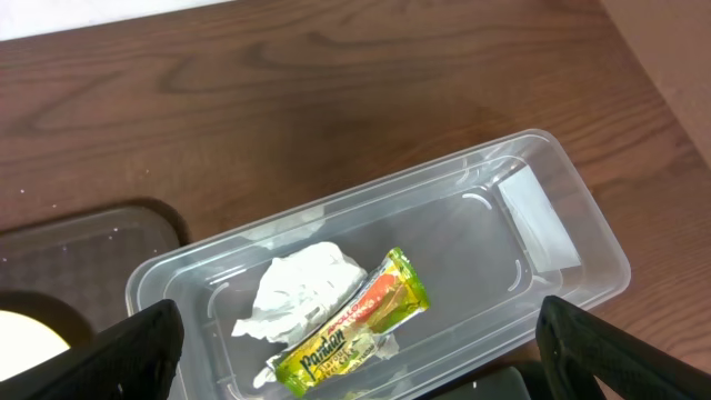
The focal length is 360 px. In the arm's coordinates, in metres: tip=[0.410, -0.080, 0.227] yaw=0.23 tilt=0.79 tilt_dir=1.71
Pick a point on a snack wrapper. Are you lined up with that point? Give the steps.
Snack wrapper: at (389, 300)
Where the gripper would land if lowered straight down: (327, 331)
Error right in the picture ~ 0.046 m
Error up in the picture ~ 0.023 m
Picture right, in the arm's axes = (cos(yaw), sin(yaw)) = (cos(0.23), sin(0.23)) = (0.974, 0.228)
Picture up, in the arm's axes = (-sin(yaw), cos(yaw)) = (-0.228, 0.974)
Move = error right * picture right + error up * picture up = 0.046 * (0.974, 0.228) + 0.023 * (-0.228, 0.974) = (0.040, 0.033) m
Goal = tip + move = (0.410, -0.080) + (0.040, 0.033) = (0.450, -0.047) m
Distance to move = sqrt(0.040**2 + 0.033**2) = 0.052 m
Lined up (within 0.02 m)? 0.052 >= 0.02, so no
